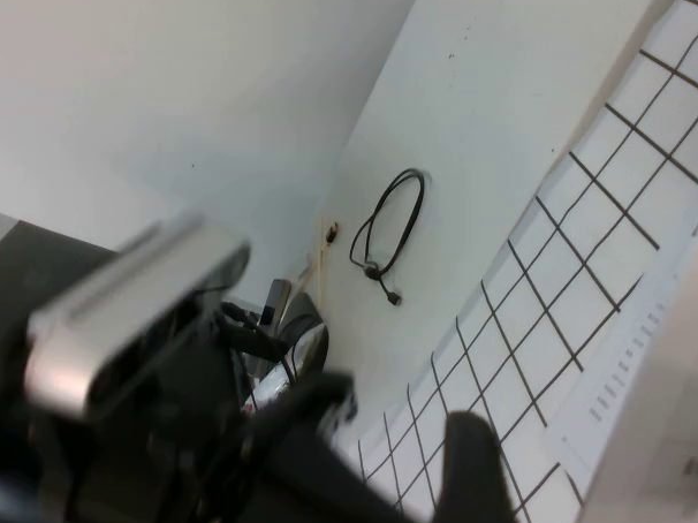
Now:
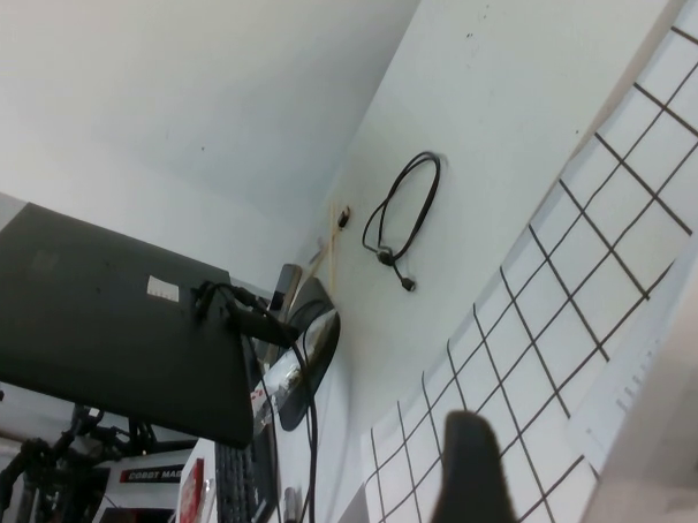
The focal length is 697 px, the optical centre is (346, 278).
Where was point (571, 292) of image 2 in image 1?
[547, 304]
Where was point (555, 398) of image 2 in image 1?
[533, 407]
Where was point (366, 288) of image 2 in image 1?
[354, 302]
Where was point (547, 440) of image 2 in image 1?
[525, 448]
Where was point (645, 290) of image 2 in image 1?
[616, 303]
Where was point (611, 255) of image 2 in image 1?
[584, 269]
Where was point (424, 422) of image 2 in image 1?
[409, 433]
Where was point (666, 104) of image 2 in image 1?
[635, 124]
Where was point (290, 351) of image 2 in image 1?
[280, 366]
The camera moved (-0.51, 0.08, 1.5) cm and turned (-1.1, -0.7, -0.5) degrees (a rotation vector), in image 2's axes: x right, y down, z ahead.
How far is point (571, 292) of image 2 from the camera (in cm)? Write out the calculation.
In image 1: (547, 304)
Lens distortion: small
Corrected for the turn = (547, 304) rotated by (1.1, 0.7, 0.5) degrees = (556, 292)
Disparity in x = 556 − 571 = -15 px
Pixels from centre = 556 − 346 = 210 px
Depth = (focal length × move right − pixels from centre × move ahead) / disparity = (697 × (-0.51) − 210 × 1.5) / (-15) = (-355.47 − 315) / (-15) = -670.47 / (-15) = 44.7 cm
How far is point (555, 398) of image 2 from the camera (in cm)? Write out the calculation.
In image 1: (533, 407)
Lens distortion: small
Corrected for the turn = (533, 407) rotated by (1.1, 0.7, 0.5) degrees = (540, 395)
Disparity in x = 540 − 555 = -15 px
Pixels from centre = 540 − 346 = 194 px
Depth = (focal length × move right − pixels from centre × move ahead) / disparity = (697 × (-0.51) − 194 × 1.5) / (-15) = (-355.47 − 291) / (-15) = -646.47 / (-15) = 43.1 cm
